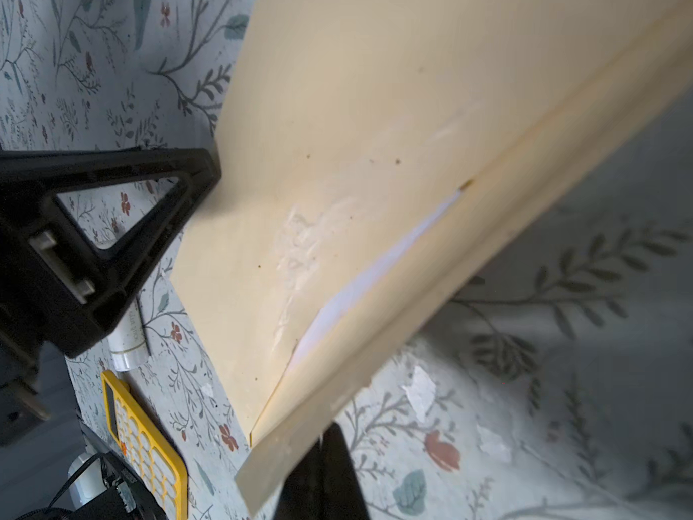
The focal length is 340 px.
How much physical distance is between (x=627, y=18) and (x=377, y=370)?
0.10 meters

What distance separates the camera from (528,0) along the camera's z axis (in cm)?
7.1

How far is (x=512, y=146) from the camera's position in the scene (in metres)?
0.08

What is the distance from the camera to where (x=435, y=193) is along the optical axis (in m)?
0.09

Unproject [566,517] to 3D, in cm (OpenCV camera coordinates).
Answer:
(5.7, 6.3, 9.5)

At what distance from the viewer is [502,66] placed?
77 millimetres

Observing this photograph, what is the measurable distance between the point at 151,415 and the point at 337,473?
0.31 m

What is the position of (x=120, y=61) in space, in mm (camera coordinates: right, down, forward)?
(-136, -112, 189)

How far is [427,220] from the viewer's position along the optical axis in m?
0.10

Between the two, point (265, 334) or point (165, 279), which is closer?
point (265, 334)

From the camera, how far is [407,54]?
8.8 centimetres

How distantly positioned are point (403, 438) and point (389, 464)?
16 mm

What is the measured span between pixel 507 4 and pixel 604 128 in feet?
0.10

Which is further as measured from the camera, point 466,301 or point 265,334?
point 265,334

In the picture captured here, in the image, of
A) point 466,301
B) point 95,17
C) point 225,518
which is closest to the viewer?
point 466,301

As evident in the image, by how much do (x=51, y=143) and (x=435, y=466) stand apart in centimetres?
42.2

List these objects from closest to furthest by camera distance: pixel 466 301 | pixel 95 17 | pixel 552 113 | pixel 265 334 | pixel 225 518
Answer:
pixel 552 113, pixel 466 301, pixel 265 334, pixel 95 17, pixel 225 518

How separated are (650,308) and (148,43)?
222 millimetres

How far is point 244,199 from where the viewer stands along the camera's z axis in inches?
5.69

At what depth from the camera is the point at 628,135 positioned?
69 millimetres

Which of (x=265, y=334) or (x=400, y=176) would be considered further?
(x=265, y=334)

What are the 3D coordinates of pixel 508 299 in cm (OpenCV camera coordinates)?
(4.1, 0.9, 9.1)

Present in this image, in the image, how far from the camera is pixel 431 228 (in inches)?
3.81
